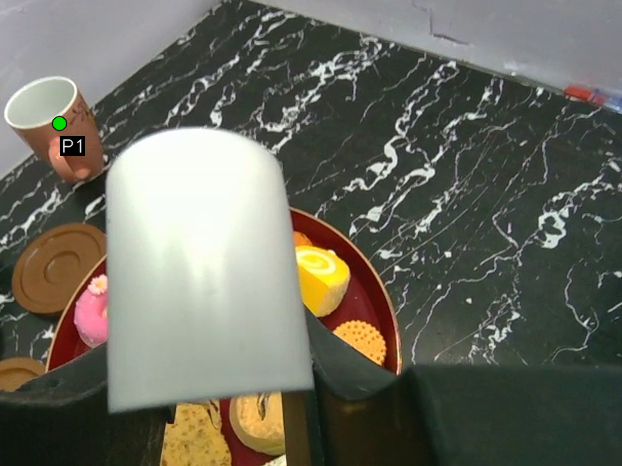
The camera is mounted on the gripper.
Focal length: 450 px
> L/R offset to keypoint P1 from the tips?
left by 18.8 cm
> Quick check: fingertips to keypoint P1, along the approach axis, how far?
around 31.3 cm
